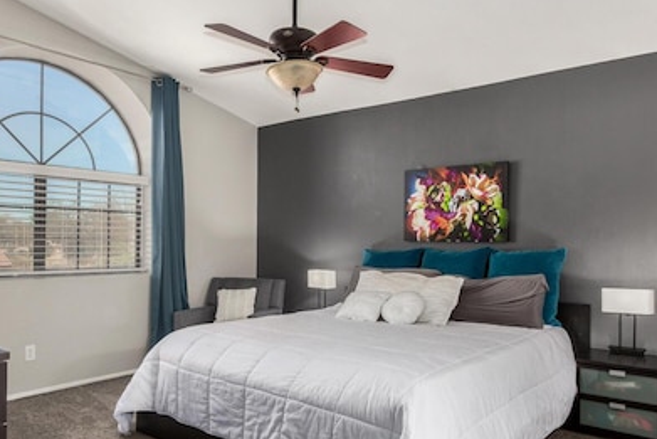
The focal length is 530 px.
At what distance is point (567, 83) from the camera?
3.87 metres

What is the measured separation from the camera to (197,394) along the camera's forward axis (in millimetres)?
2806

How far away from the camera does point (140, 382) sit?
313 centimetres

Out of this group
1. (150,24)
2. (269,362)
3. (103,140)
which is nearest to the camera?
(269,362)

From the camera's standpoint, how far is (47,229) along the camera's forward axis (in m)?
4.45

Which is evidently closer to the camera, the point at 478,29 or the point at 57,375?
the point at 478,29

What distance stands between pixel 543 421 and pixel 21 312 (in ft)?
12.4

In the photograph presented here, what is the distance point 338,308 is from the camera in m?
4.06

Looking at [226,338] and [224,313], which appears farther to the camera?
[224,313]

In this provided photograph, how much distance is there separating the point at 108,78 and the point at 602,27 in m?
3.93

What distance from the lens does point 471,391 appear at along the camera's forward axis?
90.0 inches

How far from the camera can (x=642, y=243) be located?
3472 mm

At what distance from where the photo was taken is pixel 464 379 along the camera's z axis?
2.29m

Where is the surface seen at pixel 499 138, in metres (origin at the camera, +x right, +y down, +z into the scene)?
(1.37, -0.64, 4.21)

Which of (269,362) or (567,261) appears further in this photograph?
(567,261)

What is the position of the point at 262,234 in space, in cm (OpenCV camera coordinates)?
(-72, 17, 592)

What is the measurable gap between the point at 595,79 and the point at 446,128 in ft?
3.97

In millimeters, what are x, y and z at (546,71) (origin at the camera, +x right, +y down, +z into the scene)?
(1636, -1102, 3949)

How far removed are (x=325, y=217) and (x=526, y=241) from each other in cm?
204

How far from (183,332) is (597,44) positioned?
3236 mm

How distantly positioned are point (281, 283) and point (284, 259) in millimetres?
608

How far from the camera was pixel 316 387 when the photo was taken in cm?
233

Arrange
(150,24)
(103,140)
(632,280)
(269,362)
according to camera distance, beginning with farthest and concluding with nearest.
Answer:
(103,140) → (150,24) → (632,280) → (269,362)
